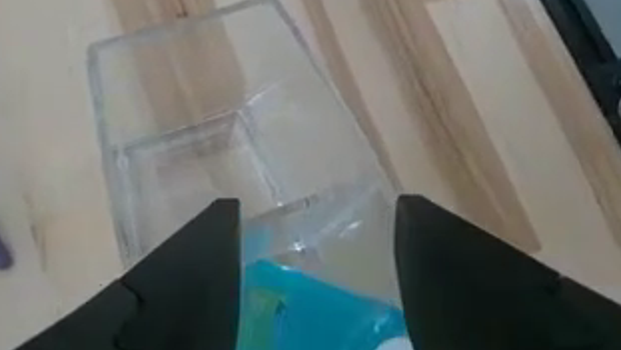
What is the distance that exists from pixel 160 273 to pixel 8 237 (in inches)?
6.64

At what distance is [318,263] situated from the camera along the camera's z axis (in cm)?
23.9

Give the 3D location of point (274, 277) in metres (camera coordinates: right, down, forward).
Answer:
(-0.011, 0.030, 0.200)

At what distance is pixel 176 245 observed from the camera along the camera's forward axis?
83 millimetres

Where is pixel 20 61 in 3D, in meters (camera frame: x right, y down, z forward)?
(-0.110, -0.043, 0.235)

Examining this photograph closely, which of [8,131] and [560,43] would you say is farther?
[560,43]

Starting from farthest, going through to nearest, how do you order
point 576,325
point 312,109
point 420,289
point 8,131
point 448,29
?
point 448,29 → point 312,109 → point 8,131 → point 420,289 → point 576,325

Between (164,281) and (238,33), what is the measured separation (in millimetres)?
197

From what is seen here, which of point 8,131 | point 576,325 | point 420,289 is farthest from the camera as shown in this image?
point 8,131

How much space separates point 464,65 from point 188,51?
0.376ft

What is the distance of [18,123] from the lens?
229 mm

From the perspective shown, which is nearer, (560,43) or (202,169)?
(202,169)

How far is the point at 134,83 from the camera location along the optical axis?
0.793 feet

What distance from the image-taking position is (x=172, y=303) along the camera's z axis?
68 millimetres

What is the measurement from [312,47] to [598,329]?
0.684 ft

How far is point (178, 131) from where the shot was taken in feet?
0.79

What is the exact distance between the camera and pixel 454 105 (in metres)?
0.27

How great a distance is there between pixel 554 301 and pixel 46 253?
19.0 cm

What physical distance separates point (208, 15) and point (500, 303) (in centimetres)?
20.9

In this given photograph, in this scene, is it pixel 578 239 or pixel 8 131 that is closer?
pixel 8 131

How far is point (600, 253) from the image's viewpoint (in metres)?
0.26

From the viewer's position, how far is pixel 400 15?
0.27 metres

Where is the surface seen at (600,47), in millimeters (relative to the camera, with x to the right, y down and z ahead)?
(127, -57, 288)
